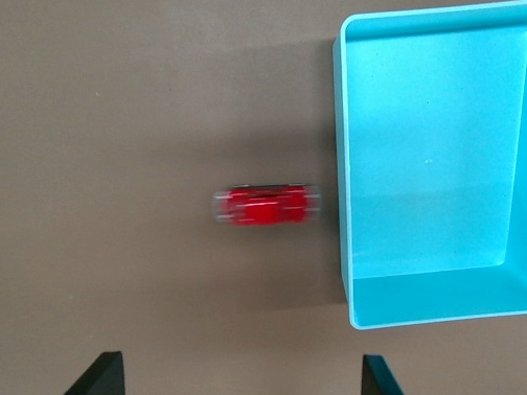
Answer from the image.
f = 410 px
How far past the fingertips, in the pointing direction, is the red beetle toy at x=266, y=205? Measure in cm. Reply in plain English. To be level with the red beetle toy at x=266, y=205, the gripper must still advance 31.1 centimetres.
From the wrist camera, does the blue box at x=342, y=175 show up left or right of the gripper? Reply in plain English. In this image, the blue box at x=342, y=175 sits on the gripper's right.
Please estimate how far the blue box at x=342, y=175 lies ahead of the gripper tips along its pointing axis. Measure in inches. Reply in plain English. The approach-axis offset between the TCP and the blue box at x=342, y=175 is 11.2 inches.
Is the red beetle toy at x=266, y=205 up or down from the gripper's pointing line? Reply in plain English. For pointing at the red beetle toy at x=266, y=205, the required vertical shift in the gripper's frame is up.
